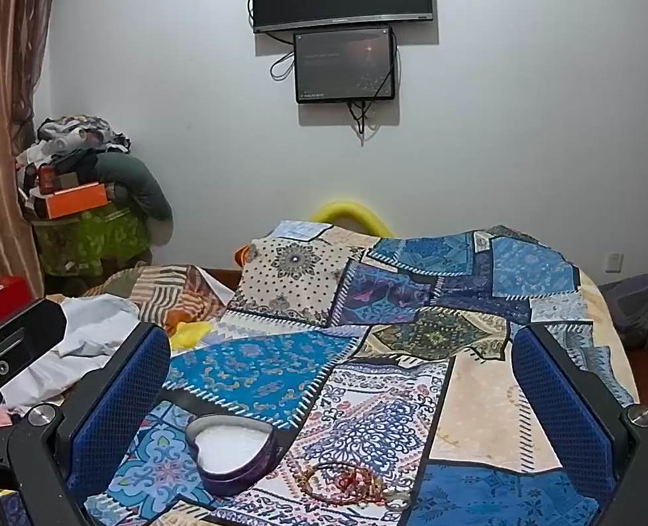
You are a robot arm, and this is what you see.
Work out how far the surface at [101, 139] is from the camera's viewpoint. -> ~5.3 ft.
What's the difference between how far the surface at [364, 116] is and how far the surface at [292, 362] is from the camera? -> ~3.2 ft.
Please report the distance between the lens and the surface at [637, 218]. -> ~4.7 ft.
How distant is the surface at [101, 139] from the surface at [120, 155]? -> ~0.5 ft.
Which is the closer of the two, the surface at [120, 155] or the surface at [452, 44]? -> The surface at [452, 44].
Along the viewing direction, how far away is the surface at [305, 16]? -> ~4.6 ft.
